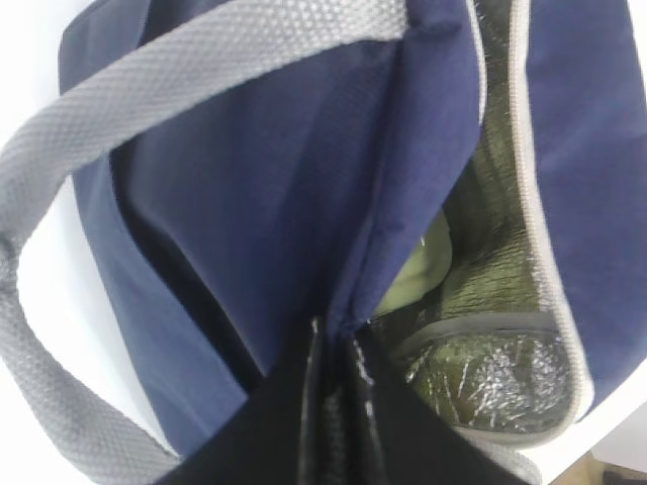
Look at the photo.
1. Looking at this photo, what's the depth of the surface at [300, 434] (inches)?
2.9
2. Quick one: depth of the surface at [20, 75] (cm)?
26.3
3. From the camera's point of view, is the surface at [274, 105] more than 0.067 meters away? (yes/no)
Yes
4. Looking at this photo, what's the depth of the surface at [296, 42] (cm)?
10.3
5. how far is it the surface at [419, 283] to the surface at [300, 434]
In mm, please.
205
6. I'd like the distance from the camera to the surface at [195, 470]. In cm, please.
6.3
